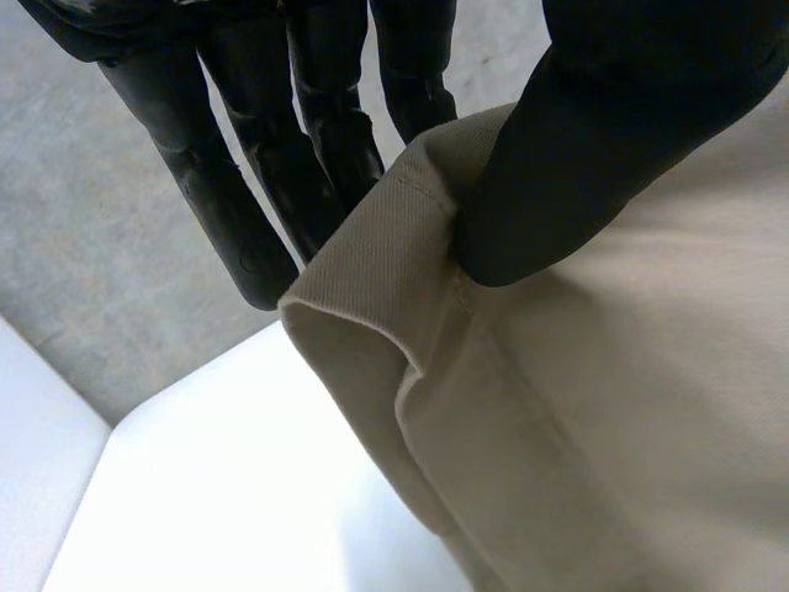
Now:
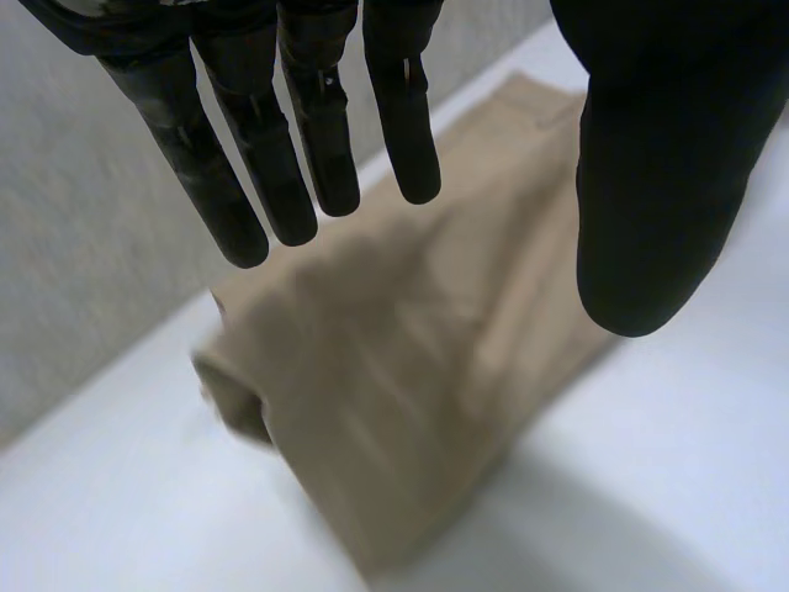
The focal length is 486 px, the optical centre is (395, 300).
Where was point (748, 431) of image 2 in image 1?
out of view
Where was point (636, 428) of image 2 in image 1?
out of view
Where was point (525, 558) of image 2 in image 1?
out of view
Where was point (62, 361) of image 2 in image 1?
[216, 321]
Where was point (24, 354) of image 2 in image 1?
[186, 309]
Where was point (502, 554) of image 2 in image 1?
out of view
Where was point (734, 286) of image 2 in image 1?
out of view
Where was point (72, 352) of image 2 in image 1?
[225, 314]
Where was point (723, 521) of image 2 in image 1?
out of view
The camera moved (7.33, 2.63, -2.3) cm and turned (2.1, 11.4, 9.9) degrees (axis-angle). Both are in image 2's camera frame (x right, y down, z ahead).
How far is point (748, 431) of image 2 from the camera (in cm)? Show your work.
Same point in image 1: out of view, so can't triangulate
Estimated depth ≈ 34.6 cm
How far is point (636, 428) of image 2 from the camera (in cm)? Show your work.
Same point in image 1: out of view, so can't triangulate
Estimated depth ≈ 37.5 cm
